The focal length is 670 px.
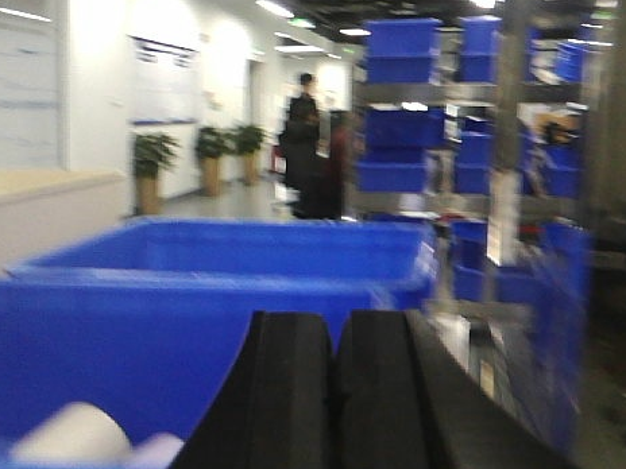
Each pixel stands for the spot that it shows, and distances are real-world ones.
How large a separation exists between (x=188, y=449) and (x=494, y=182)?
0.881 metres

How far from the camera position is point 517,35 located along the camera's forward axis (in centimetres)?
85.8

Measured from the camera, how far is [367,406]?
94 millimetres

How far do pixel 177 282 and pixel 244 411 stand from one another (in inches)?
20.97

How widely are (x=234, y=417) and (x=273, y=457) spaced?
11mm

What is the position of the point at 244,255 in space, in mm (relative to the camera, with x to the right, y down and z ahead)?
(-96, 29, 946)

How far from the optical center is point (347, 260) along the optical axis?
3.010 ft

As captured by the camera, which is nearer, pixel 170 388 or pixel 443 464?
pixel 443 464

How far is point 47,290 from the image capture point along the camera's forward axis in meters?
0.619

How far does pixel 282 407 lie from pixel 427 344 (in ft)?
0.092

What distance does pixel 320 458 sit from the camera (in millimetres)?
83

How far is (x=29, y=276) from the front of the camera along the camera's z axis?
674 mm

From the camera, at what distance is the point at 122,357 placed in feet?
2.040

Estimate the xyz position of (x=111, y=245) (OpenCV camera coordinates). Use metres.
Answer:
(-0.264, 0.014, 0.884)

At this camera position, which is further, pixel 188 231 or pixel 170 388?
pixel 188 231

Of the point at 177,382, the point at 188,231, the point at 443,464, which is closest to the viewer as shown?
the point at 443,464

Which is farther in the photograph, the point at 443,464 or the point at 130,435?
the point at 130,435

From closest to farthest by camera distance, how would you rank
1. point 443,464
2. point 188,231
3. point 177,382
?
point 443,464 → point 177,382 → point 188,231

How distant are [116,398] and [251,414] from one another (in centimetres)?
57.9

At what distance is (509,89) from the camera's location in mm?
869

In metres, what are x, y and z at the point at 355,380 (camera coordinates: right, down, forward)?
(0.006, 0.021, 0.099)

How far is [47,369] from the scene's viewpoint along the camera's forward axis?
632 millimetres

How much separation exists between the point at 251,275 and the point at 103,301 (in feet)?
1.152
